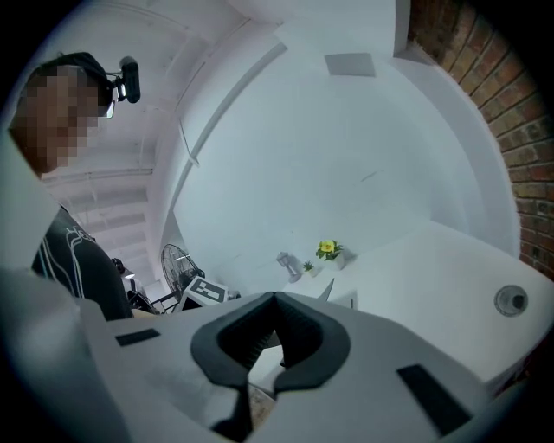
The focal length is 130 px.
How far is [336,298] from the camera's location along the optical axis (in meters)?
0.367

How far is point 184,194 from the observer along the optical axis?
4.275ft

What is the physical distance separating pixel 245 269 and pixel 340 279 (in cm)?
72.7

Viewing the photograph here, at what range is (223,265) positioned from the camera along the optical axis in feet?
3.665

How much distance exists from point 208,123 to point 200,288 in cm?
124.4

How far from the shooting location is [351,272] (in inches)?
18.00

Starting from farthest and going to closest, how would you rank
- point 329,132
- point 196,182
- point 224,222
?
point 196,182, point 224,222, point 329,132

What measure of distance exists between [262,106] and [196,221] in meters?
1.205

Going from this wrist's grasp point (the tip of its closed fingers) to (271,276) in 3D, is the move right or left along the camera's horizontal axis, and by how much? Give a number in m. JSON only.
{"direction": "left", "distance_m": 0.041}

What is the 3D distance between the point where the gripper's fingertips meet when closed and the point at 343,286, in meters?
0.421

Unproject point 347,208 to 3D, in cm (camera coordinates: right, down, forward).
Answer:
(31.5, -6.6, 55.4)

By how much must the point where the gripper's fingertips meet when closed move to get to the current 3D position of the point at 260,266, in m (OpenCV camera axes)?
(-0.122, 0.260, 0.781)

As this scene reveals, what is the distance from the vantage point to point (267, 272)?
86.4cm

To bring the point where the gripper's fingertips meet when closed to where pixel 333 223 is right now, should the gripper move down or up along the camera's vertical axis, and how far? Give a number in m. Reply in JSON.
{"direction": "up", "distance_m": 0.047}

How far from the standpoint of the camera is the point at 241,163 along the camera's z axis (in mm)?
813

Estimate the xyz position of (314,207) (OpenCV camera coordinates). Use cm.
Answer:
(17.9, -7.6, 63.1)

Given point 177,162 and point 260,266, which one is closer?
point 260,266

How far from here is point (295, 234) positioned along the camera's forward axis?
2.324 ft

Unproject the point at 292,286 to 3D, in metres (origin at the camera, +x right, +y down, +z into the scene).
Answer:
(0.071, 0.336, 0.641)

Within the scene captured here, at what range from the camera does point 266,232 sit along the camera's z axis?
31.72 inches

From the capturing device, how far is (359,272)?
0.430 metres

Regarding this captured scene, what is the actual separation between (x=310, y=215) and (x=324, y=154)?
30.7cm

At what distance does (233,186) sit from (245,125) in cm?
43.2

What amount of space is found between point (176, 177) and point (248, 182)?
1151 mm

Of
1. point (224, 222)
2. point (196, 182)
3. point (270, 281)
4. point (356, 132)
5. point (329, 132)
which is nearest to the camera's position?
point (356, 132)

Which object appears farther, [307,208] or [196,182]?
[196,182]
